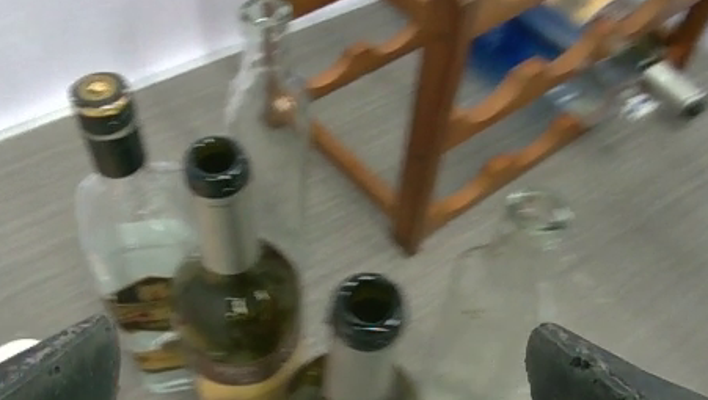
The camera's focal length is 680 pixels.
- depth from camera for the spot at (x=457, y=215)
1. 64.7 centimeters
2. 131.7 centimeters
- 1
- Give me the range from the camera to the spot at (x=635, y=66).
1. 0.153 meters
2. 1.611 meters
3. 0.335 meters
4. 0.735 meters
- 4
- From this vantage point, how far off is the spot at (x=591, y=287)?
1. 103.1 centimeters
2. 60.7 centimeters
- 2
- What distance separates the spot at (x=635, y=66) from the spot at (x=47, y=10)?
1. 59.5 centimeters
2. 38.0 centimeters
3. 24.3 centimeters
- 1
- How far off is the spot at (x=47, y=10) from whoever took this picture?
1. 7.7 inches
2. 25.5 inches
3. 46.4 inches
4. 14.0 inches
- 2
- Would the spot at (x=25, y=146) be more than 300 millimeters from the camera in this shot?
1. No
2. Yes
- 2
